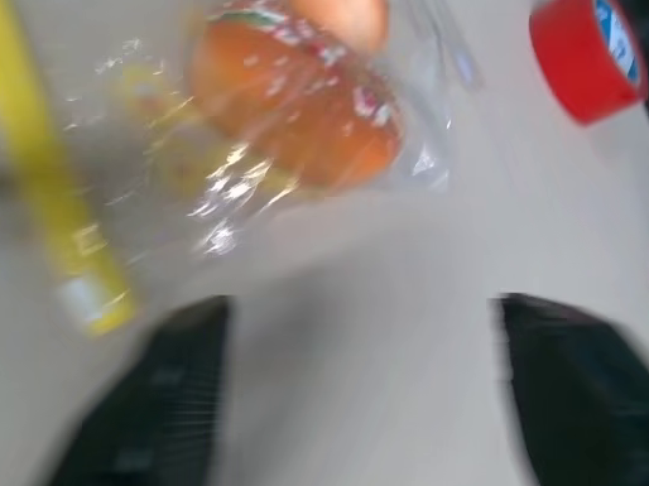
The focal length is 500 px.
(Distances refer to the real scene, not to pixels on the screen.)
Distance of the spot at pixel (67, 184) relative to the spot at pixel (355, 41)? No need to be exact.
0.11 meters.
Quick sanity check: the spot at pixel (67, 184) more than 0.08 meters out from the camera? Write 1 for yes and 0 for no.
1
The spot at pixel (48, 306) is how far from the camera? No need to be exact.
0.11 meters.
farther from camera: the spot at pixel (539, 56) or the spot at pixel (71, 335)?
The spot at pixel (539, 56).
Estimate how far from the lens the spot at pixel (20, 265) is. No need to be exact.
0.11 meters.
